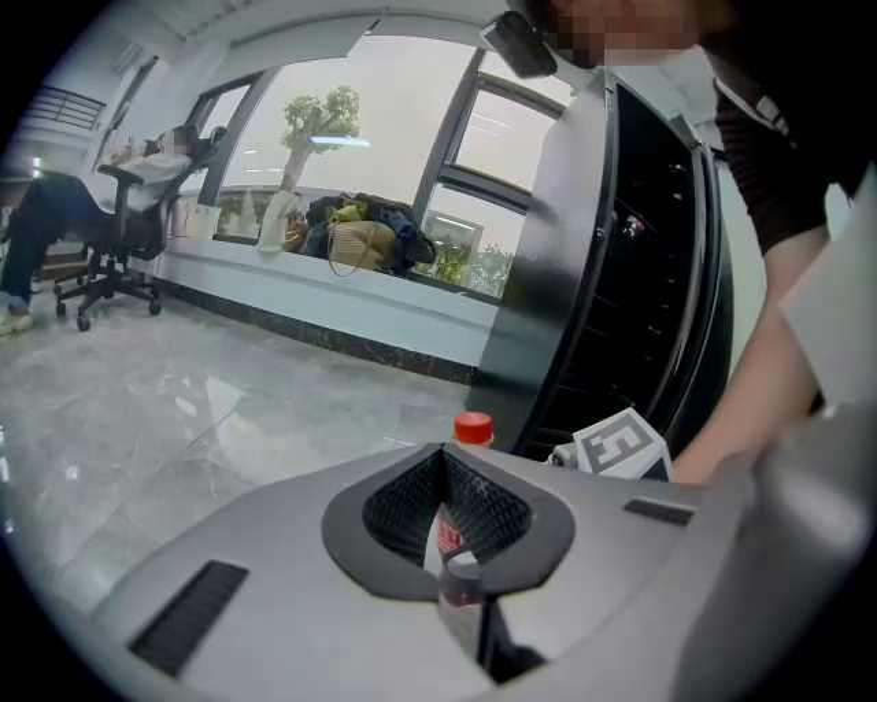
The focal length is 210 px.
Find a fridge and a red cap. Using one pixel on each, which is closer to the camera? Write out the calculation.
Fridge: pixel (617, 313), depth ≈ 38.1 cm
Red cap: pixel (473, 428), depth ≈ 15.5 cm
Compare the depths: 15.5 < 38.1
Closer: red cap
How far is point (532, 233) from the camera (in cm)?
50.0
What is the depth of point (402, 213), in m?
0.796
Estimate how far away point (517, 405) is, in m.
0.408
